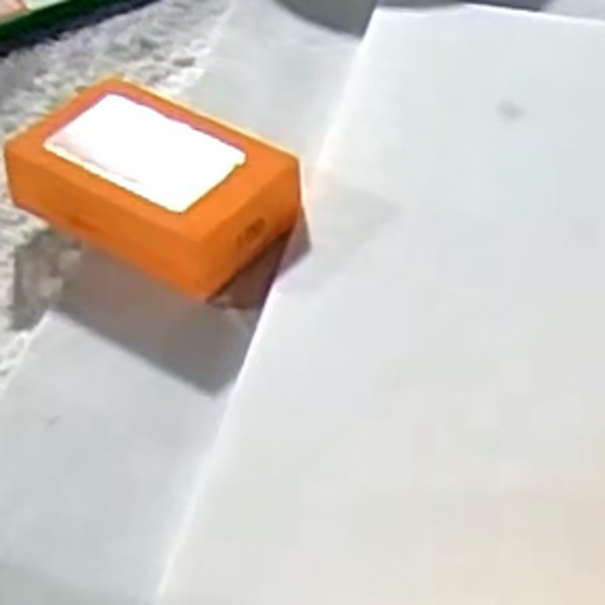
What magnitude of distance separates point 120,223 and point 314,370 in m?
0.091

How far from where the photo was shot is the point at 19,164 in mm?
496

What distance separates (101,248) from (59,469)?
0.320ft

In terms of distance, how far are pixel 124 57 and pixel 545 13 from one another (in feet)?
0.640

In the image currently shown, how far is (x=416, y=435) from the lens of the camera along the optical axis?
0.426m

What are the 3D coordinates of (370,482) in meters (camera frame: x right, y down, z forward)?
(0.022, 0.056, 0.411)

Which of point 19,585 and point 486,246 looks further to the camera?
point 486,246

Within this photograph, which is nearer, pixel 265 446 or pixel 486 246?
pixel 265 446

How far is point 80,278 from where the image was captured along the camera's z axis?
19.18 inches

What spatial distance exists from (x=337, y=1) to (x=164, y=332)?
0.222m

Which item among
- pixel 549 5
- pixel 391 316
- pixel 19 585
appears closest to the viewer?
pixel 19 585

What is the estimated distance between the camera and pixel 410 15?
590 millimetres

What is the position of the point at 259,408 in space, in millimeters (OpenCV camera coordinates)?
(-14, 35, 435)

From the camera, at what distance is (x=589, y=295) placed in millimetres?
472

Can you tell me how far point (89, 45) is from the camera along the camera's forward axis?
0.614 metres

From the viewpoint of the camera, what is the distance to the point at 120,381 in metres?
0.449

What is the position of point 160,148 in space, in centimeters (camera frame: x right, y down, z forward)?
(-5.2, -5.7, 48.8)

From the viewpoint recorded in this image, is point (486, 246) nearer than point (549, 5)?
Yes

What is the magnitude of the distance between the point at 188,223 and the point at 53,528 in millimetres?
121

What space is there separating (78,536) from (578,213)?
223mm

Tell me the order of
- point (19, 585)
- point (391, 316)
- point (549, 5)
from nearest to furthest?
point (19, 585) → point (391, 316) → point (549, 5)

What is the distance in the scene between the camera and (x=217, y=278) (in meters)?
0.472

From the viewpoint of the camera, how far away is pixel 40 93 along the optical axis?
0.591 metres
